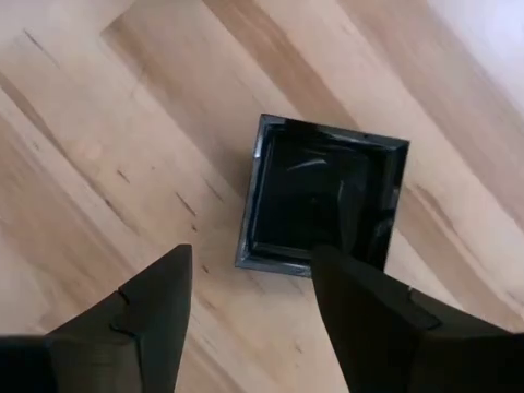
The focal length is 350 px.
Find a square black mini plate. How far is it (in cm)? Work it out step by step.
Pixel: (321, 197)
Edges: (307, 277), (335, 126)
Apparent size = √((335 − 307)² + (277 − 126)²) = 154 px
Physical size ≈ 6.3 cm
Depth = focal length × physical size ÷ apparent size = 350 × 6.3 ÷ 154 = 14.3 cm
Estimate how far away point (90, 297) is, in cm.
15.7
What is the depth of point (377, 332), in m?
0.07
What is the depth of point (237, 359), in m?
0.16
